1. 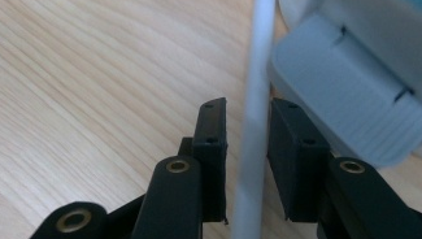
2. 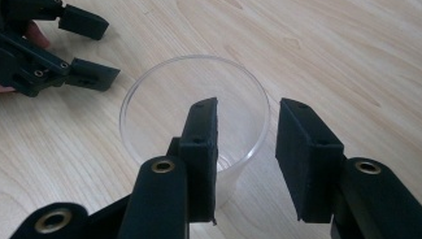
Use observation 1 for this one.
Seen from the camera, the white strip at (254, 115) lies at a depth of 4.8 in.
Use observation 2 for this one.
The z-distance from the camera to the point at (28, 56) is 7.9 in.
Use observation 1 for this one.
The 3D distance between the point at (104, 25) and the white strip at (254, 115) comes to 3.9 in.
